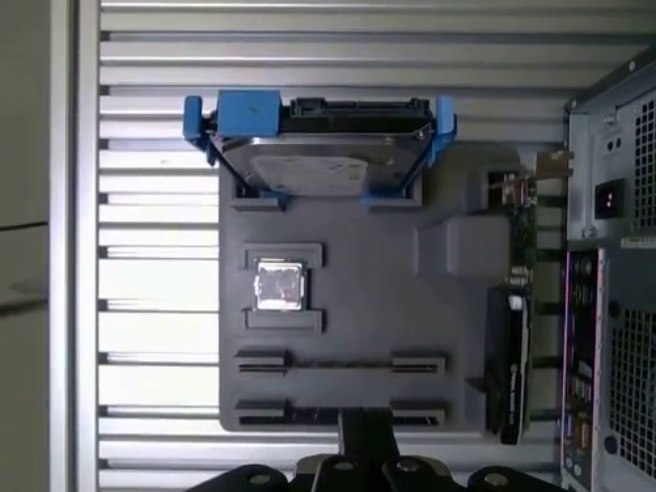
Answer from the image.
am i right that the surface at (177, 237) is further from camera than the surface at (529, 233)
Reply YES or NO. YES
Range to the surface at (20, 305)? It's roughly 1.174 meters from the lens.
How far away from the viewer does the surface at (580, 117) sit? About 0.370 meters from the camera.
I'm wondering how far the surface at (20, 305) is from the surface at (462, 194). About 1.147 meters apart.
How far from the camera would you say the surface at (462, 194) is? 0.374 meters, roughly.
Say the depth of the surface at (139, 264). Its depth is about 0.379 meters.
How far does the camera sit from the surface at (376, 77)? Roughly 0.383 meters from the viewpoint.
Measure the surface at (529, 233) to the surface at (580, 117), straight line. About 0.127 meters apart.
